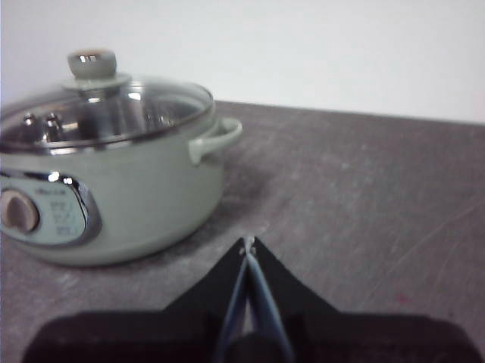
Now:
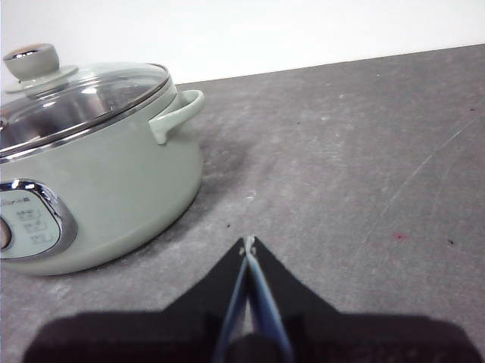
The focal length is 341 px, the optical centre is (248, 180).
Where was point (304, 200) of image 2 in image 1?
[314, 243]
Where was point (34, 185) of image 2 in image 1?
[72, 181]
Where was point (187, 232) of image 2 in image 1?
[197, 250]
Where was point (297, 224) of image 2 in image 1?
[305, 266]
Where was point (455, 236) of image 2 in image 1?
[455, 310]
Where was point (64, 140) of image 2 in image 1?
[108, 145]
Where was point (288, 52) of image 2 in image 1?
[319, 93]
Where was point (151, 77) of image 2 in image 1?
[196, 99]
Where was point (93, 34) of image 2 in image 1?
[139, 38]
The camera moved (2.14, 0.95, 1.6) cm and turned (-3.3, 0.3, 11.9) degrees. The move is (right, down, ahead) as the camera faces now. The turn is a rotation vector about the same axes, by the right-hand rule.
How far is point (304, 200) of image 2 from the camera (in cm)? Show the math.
Same point in image 1: (314, 243)
Lens distortion: small
Corrected for the turn = (314, 243) rotated by (3.3, -0.3, -11.9) degrees = (321, 208)
Disparity in x = 321 - 304 = 17 px
Pixels from centre = 321 - 248 = 73 px
Depth = (focal length · move right - pixels from centre · move ahead) / disparity = (341 · 2.14 - 73 · 1.6) / 17 = (729.74 - 116.8) / 17 = 612.94 / 17 = 36.1 cm
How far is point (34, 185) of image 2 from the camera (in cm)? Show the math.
Same point in image 1: (72, 181)
Lens distortion: small
Corrected for the turn = (72, 181) rotated by (3.3, -0.3, -11.9) degrees = (72, 198)
Disparity in x = 72 - 34 = 38 px
Pixels from centre = 72 - 248 = -176 px
Depth = (focal length · move right - pixels from centre · move ahead) / disparity = (341 · 2.14 - (-176) · 1.6) / 38 = (729.74 - (-281.6)) / 38 = 1011.34 / 38 = 26.6 cm
